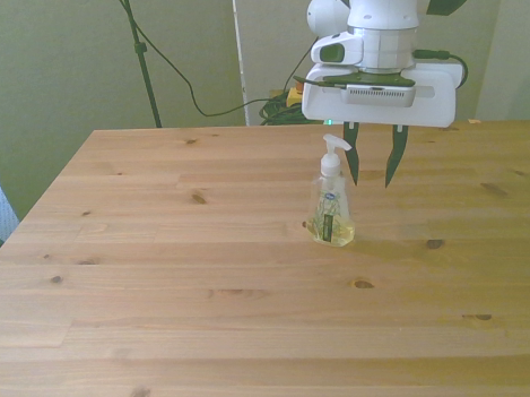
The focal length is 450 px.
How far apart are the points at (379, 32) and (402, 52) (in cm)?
3.9
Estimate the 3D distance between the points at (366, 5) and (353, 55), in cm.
6.0
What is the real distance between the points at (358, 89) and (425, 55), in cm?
9.1
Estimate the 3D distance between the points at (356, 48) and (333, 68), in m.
0.04
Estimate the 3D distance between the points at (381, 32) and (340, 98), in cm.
10.4
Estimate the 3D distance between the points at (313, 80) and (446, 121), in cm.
17.7
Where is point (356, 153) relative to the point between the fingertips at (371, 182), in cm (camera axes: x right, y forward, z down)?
-2.5, -2.5, -4.2
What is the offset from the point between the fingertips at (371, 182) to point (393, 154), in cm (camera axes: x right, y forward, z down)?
2.4, -3.6, -4.0
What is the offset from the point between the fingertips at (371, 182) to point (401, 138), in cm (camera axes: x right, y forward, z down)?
3.2, -4.8, -6.1
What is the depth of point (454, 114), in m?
0.56
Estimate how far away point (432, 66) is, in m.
0.55
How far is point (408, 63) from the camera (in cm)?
53.8
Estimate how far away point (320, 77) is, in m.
0.57
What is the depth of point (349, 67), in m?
0.56
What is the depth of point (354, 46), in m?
0.53
